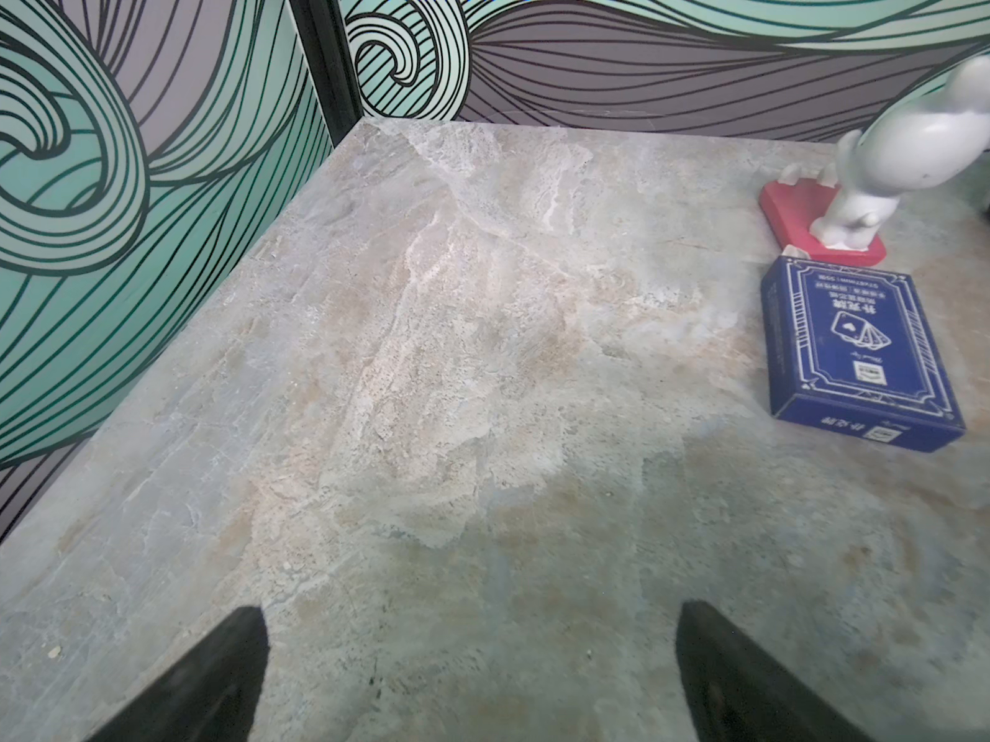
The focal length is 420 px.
how far do the fingers have to go forward to get to the white rabbit figurine
Report lengths in cm. No need to be exact.
about 15 centimeters
Is the dark-blue card box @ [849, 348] inside 50 centimeters of the manipulator's finger tips?
yes
the move, not forward, that aims the claw at the white rabbit figurine (cm)? No need to be exact.
20 centimeters right, 9 centimeters up
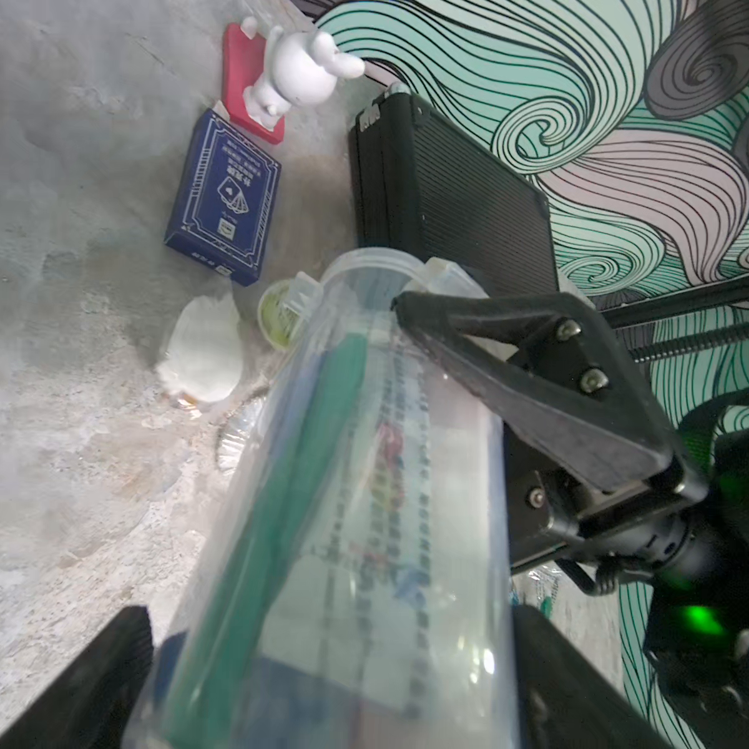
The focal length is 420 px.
how far do the fingers have to go forward to get to the dark-blue card box @ [227, 195]
Report lengths in cm. No need to be exact.
about 23 centimeters
the move, not forward, that aims the claw at the dark-blue card box @ [227, 195] (cm)? No need to be exact.
6 centimeters left, 7 centimeters up
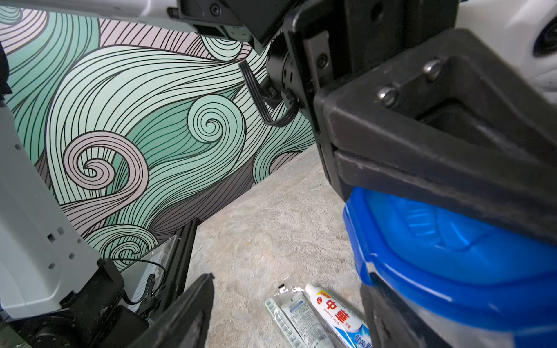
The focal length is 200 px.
how far do the fingers have to go forward to get to the toothpaste tube @ [337, 313]
Report lengths in cm. No need to be exact.
about 5 centimeters
the move, not forward, that aims the claw at the toothpaste tube @ [337, 313] (cm)? No need to be exact.
5 centimeters right, 11 centimeters down
